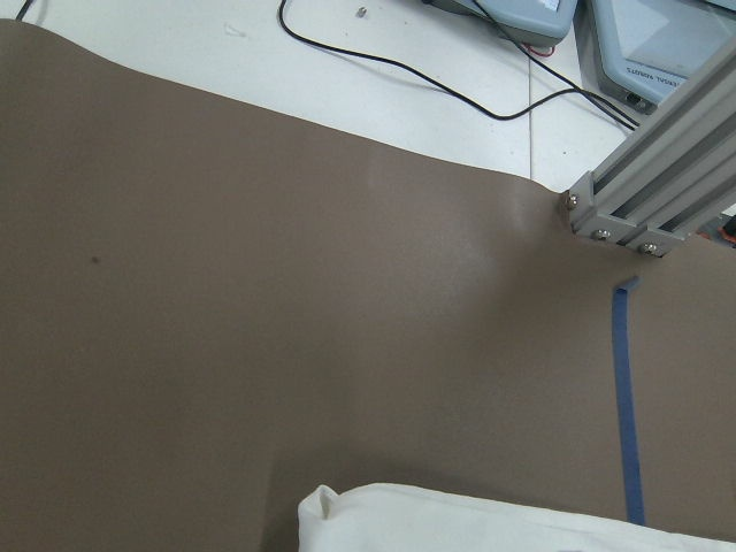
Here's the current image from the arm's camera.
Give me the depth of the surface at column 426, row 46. 0.552 m
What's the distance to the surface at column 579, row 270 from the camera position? 0.317 m
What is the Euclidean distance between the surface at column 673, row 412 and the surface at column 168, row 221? 0.284 m
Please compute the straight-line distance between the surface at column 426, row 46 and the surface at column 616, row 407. 0.415 m
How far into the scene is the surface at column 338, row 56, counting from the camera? 0.512 m
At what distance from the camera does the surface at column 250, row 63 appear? 0.478 m
